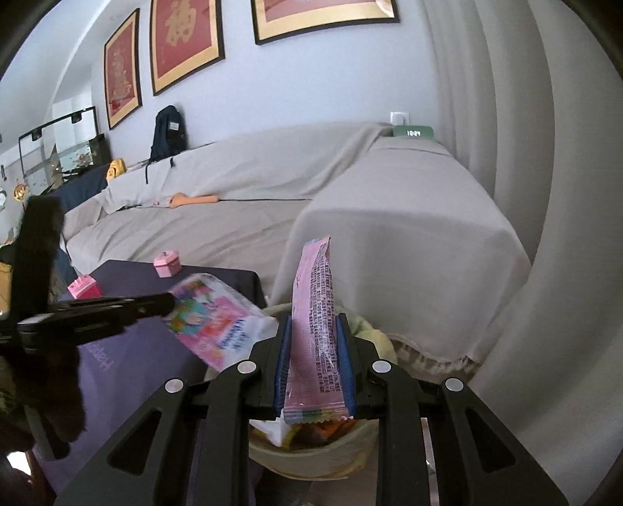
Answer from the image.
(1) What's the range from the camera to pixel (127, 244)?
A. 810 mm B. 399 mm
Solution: A.
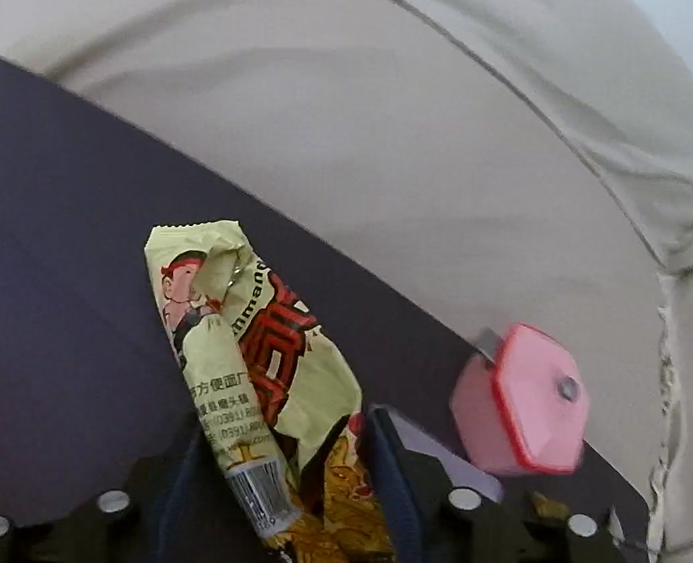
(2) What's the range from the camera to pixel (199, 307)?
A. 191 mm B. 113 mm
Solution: B.
